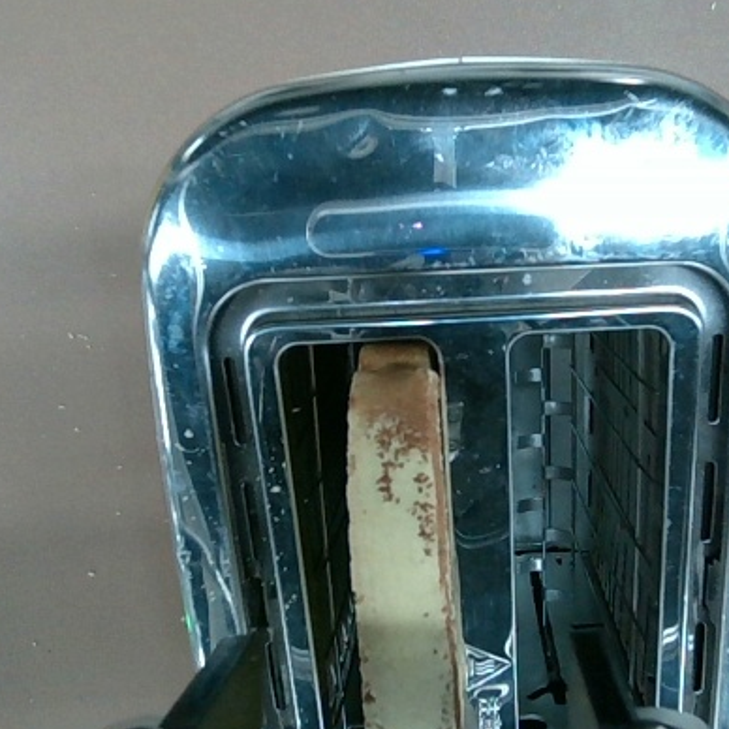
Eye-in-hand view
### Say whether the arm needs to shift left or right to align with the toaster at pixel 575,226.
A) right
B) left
A)

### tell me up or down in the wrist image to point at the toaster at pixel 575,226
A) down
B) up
B)

